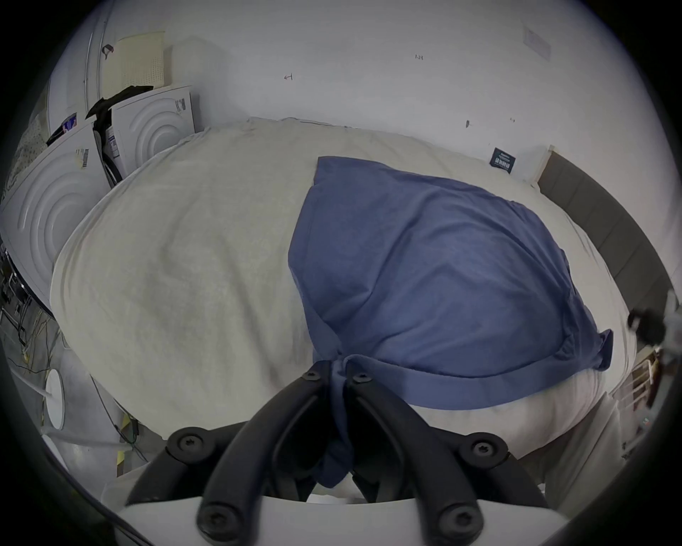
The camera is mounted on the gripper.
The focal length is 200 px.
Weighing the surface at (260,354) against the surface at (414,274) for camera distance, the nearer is the surface at (260,354).
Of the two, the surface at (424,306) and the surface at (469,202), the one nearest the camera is the surface at (424,306).
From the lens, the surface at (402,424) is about 5.4 cm away.
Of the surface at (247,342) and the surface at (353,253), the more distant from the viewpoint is the surface at (353,253).
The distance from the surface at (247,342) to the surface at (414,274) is 18.2 cm.
